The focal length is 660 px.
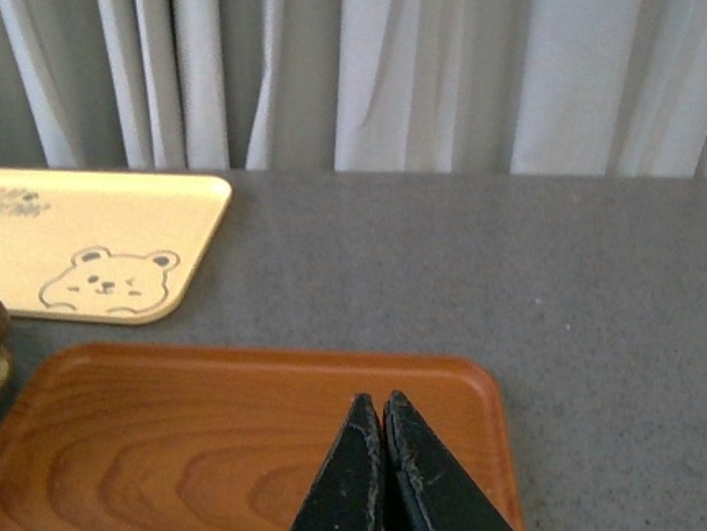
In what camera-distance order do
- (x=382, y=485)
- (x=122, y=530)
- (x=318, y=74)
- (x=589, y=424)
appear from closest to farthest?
1. (x=382, y=485)
2. (x=122, y=530)
3. (x=589, y=424)
4. (x=318, y=74)

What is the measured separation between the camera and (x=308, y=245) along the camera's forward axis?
0.59 m

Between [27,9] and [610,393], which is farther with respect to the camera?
[27,9]

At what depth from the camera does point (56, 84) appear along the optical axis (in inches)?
26.10

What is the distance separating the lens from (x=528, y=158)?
0.68 m

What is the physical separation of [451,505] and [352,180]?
632mm

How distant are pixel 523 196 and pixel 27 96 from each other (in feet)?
1.75

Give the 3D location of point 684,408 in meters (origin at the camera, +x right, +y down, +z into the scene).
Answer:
(0.212, 0.092, 0.426)

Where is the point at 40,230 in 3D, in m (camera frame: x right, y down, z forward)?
(-0.295, -0.032, 0.602)

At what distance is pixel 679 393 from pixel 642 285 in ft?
0.41

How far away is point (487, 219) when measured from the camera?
62.6 centimetres

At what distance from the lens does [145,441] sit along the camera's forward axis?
1.299ft

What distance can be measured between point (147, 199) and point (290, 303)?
0.776 feet

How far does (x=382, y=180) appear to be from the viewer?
69.4 centimetres

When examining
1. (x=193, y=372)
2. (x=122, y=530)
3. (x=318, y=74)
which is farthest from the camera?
(x=318, y=74)

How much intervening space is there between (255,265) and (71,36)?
1.058 feet

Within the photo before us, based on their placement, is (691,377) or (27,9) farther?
(27,9)

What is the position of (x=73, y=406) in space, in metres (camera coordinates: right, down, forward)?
(-0.183, 0.092, 0.420)

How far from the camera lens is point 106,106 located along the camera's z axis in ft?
2.27

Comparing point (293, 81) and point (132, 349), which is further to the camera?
point (293, 81)

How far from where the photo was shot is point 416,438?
8.6cm

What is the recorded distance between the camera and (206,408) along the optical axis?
42.0cm

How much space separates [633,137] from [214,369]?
47.0cm
